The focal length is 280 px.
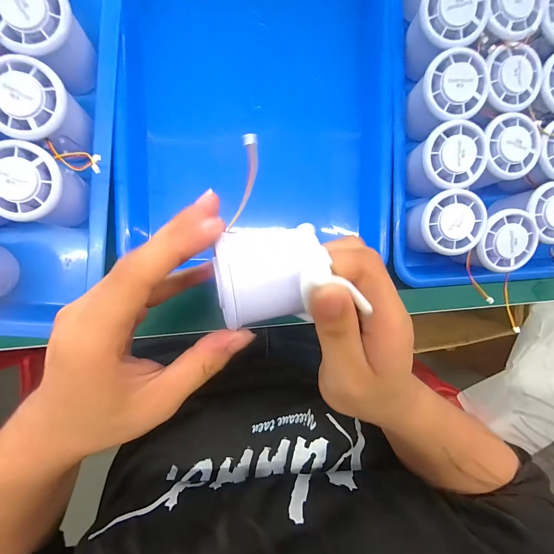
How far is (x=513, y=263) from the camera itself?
267mm

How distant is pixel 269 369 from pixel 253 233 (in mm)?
191

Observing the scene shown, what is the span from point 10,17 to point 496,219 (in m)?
0.405

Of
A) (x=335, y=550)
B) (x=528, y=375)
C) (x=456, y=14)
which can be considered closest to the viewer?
(x=335, y=550)

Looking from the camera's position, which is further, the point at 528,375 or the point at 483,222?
the point at 528,375

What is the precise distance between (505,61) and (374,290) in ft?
0.854

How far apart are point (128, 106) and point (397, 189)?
254 mm

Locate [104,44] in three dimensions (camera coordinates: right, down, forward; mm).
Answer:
(-139, -185, 242)

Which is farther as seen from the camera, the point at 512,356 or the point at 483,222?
the point at 512,356

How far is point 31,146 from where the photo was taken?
212 mm

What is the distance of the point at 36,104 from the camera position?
21.2 centimetres

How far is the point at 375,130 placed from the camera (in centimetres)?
28.7

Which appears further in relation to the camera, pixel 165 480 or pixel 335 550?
pixel 165 480

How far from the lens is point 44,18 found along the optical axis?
21.2 cm

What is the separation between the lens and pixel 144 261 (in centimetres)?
13.2

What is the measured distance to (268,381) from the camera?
0.310 meters

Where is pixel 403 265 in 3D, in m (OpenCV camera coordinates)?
(0.125, -0.009, 0.286)

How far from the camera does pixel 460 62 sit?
24.9 centimetres

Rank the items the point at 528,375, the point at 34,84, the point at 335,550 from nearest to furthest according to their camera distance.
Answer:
the point at 335,550 → the point at 34,84 → the point at 528,375

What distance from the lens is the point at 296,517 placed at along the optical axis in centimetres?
21.5

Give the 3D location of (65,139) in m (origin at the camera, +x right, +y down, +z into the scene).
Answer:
(-0.169, -0.108, 0.235)

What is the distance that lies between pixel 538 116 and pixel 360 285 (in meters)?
0.278

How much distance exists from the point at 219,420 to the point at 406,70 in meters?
0.383
